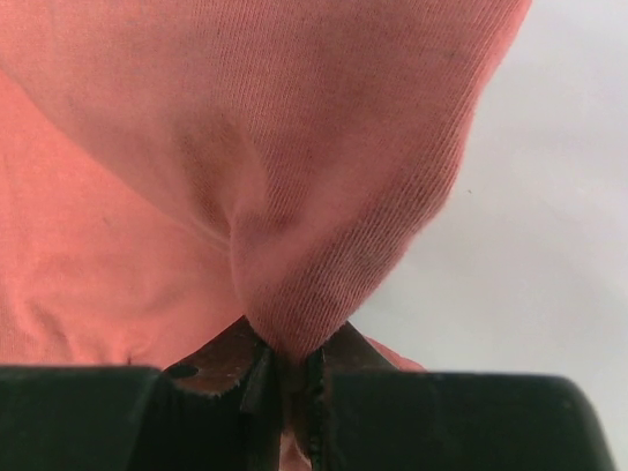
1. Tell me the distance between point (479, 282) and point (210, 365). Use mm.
228 mm
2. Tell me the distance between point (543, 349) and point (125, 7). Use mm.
255 mm
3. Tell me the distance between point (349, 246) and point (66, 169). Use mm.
159 mm
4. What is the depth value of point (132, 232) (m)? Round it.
0.21 m
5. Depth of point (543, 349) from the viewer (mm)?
247 mm
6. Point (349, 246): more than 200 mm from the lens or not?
No
